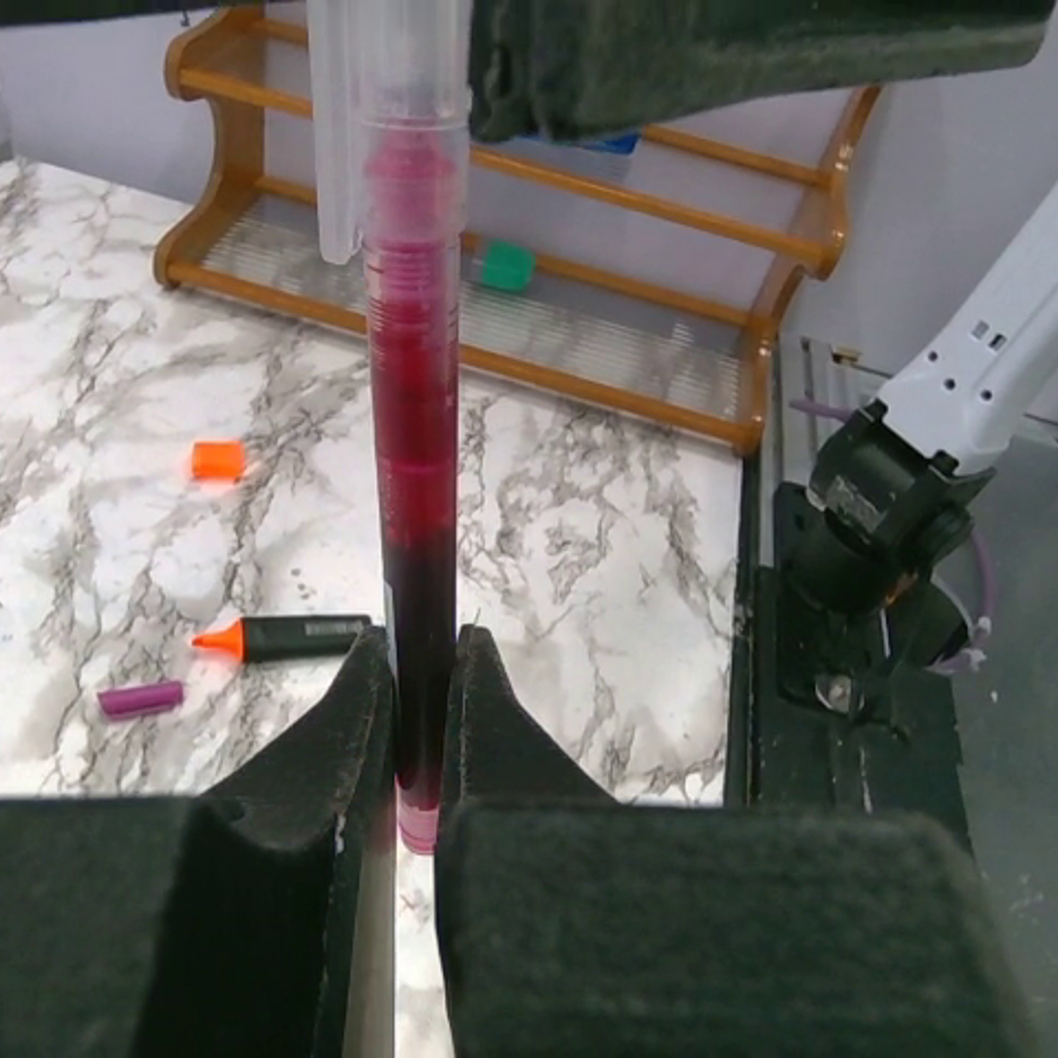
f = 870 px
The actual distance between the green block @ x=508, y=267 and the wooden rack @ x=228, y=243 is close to 24.5 centimetres.
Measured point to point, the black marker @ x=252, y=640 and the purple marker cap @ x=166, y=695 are 5.2 centimetres apart.
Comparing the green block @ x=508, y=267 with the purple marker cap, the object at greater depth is the green block.
